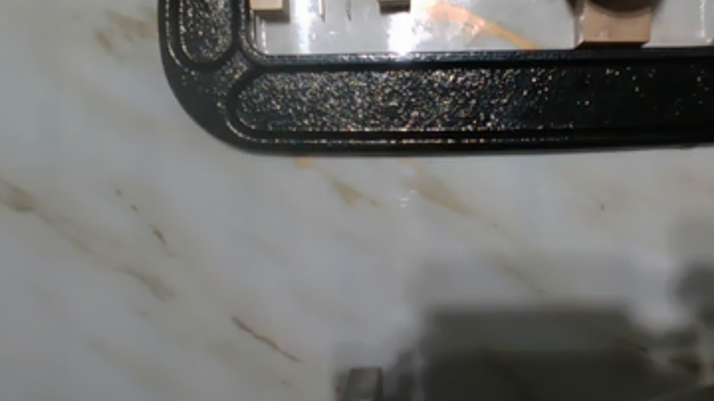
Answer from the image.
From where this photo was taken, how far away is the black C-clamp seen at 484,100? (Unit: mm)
In this image, the depth of the black C-clamp seen at 484,100 is roughly 408 mm.
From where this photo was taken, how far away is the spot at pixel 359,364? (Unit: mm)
In this image, the depth of the spot at pixel 359,364 is roughly 432 mm.
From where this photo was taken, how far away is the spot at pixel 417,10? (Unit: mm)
In this image, the depth of the spot at pixel 417,10 is roughly 420 mm.
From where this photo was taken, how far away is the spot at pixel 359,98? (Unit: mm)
In this image, the depth of the spot at pixel 359,98 is roughly 412 mm.
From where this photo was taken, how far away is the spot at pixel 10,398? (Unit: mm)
In this image, the depth of the spot at pixel 10,398 is roughly 445 mm.
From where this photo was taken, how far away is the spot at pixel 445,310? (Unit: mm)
In this image, the depth of the spot at pixel 445,310 is roughly 428 mm.
